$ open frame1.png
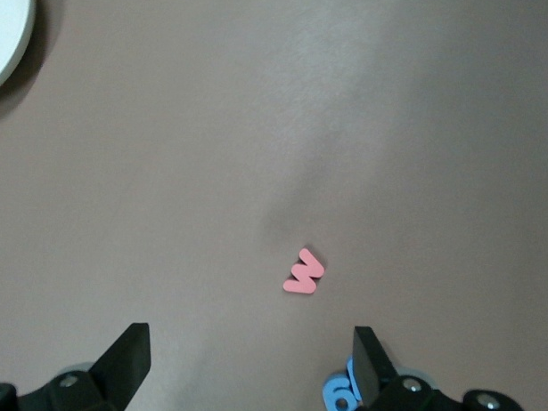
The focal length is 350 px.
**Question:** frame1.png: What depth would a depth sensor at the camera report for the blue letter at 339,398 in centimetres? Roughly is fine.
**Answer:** 26 cm or so.

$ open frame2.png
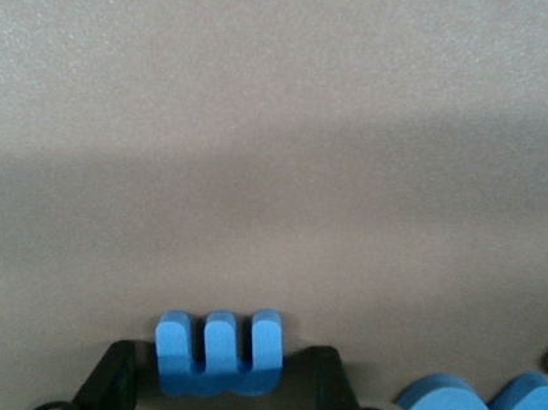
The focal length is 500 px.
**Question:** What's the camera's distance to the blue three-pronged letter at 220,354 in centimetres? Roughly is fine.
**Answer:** About 15 cm.

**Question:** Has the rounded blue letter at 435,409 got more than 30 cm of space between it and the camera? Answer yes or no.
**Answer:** no

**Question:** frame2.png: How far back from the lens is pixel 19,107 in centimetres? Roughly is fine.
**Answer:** Roughly 14 cm.

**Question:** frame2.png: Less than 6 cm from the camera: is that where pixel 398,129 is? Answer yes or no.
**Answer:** no

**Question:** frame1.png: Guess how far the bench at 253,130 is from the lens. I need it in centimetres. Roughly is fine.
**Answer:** That's 29 cm.

